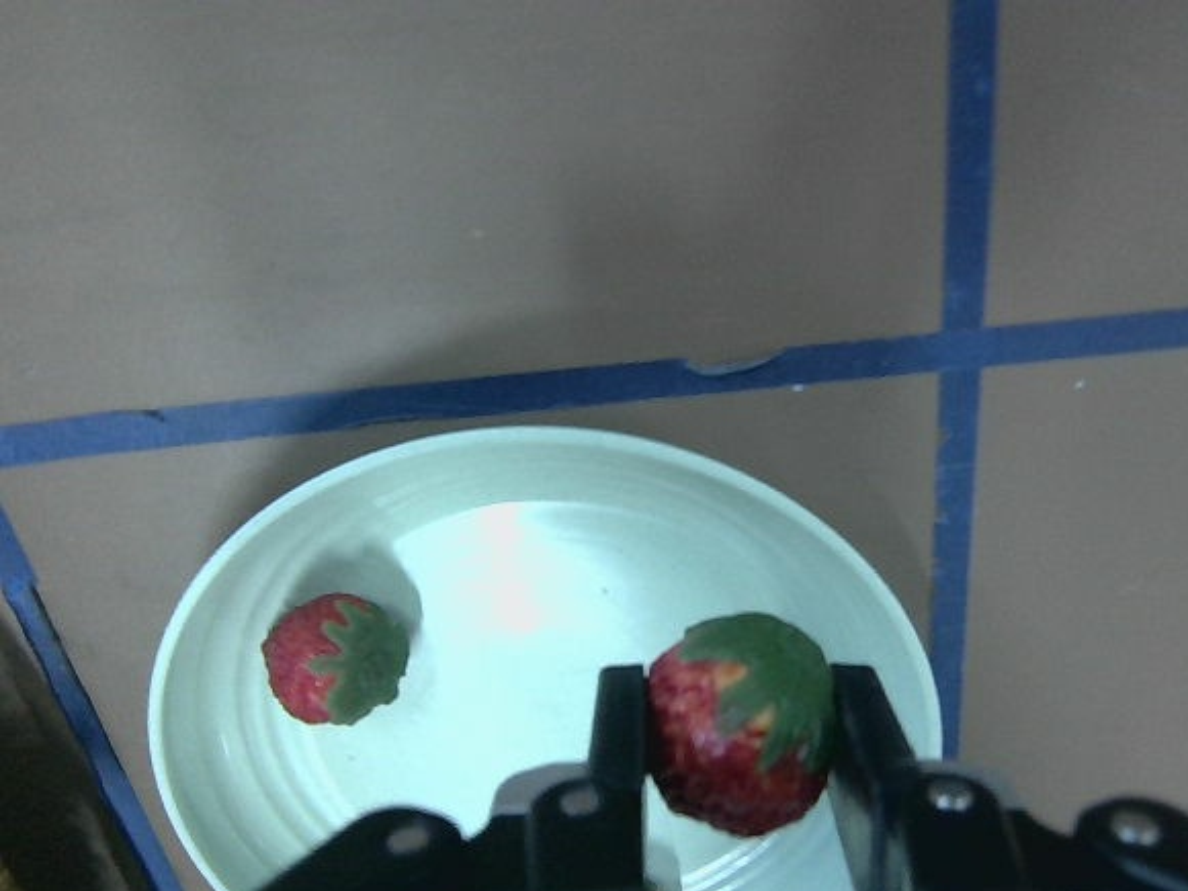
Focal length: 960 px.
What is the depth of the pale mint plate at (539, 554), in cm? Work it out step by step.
Physical size ≈ 17.1 cm
Edge pixels: (150, 709), (861, 558)
Size in the image = √((861 - 150)² + (709 - 558)²) = 727 px
Depth = focal length · physical size / size in the image = 960 · 17.1 / 727 = 22.6 cm
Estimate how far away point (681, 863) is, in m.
0.287
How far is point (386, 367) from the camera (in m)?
0.218
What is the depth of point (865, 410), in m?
0.228
